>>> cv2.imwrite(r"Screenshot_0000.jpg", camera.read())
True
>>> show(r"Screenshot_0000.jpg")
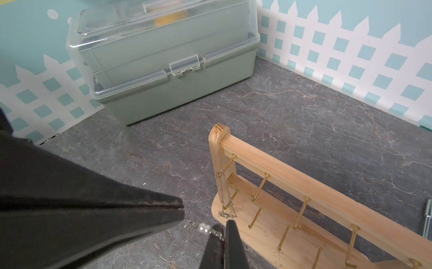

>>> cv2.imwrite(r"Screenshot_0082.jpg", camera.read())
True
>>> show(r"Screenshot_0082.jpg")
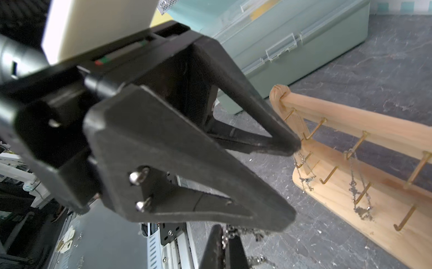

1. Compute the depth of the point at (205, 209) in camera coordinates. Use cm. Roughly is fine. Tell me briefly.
10 centimeters, roughly.
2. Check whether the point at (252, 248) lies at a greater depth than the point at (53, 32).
Yes.
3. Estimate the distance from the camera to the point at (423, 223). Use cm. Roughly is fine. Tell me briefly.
About 22 centimeters from the camera.
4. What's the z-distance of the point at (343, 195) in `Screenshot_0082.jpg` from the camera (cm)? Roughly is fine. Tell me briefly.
Roughly 29 centimeters.
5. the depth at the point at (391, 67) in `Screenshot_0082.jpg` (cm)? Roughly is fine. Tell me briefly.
Depth: 38 centimeters.
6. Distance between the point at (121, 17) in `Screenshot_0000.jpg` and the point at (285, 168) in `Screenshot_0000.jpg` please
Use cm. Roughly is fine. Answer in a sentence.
The distance is about 42 centimeters.
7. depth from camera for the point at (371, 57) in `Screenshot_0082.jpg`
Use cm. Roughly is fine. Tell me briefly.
About 42 centimeters from the camera.
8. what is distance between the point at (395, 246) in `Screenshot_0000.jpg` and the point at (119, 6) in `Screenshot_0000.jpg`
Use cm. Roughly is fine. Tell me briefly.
Somewhere around 58 centimeters.
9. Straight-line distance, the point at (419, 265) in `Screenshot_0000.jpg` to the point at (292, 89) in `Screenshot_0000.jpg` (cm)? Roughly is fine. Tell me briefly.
Around 44 centimeters, point to point.
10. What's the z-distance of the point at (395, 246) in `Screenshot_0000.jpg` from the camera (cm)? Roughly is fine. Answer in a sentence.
That's 14 centimeters.
